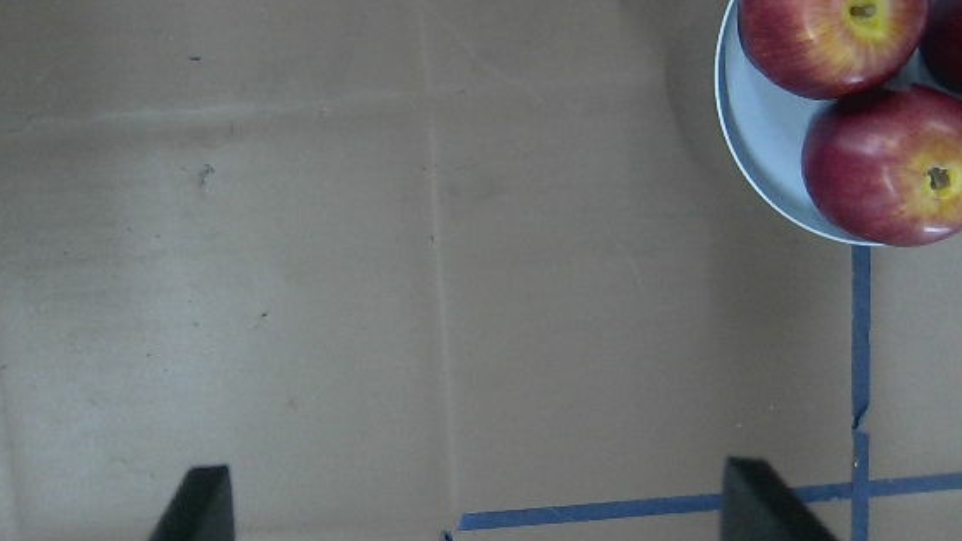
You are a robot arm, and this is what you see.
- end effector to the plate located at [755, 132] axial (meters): 0.267
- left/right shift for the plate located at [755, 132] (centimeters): right 16.4
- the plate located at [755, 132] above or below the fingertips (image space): above
